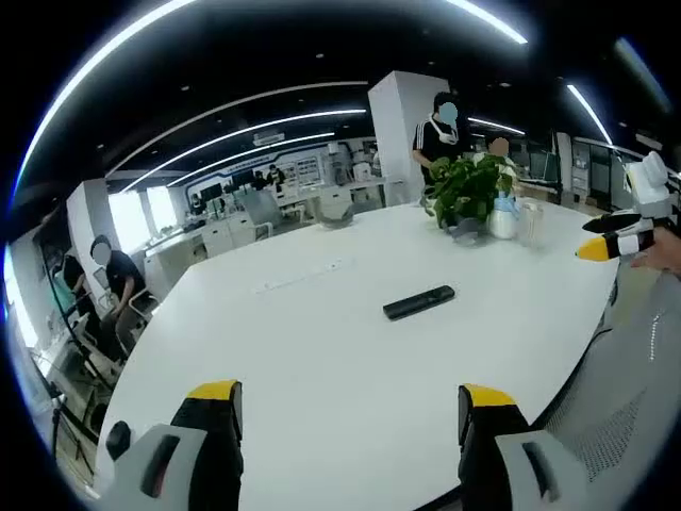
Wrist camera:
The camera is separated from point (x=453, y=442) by 17.9 cm.
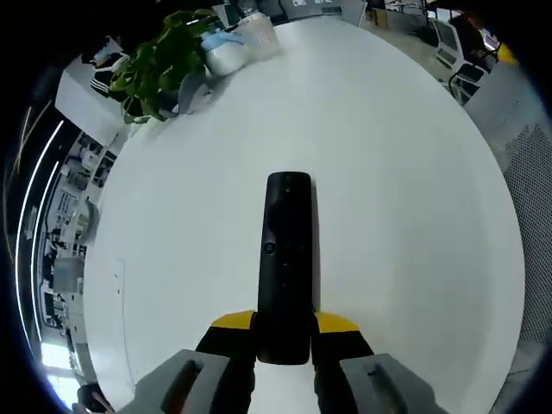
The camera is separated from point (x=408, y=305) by 10.5 cm.
